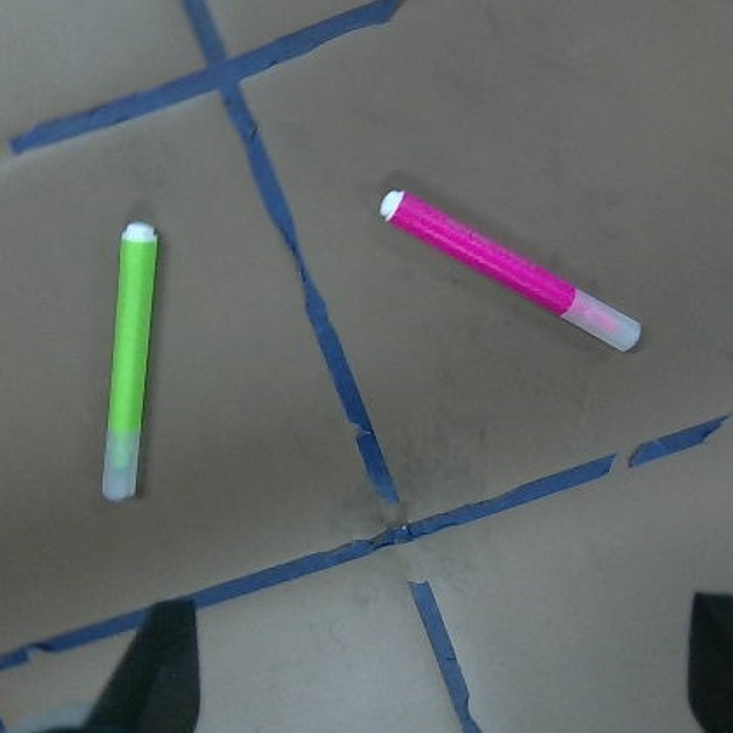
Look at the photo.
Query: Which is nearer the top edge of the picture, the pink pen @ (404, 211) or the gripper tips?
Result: the pink pen @ (404, 211)
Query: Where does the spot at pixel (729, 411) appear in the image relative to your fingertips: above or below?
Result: above
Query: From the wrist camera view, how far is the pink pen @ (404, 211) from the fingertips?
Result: 22.8 centimeters
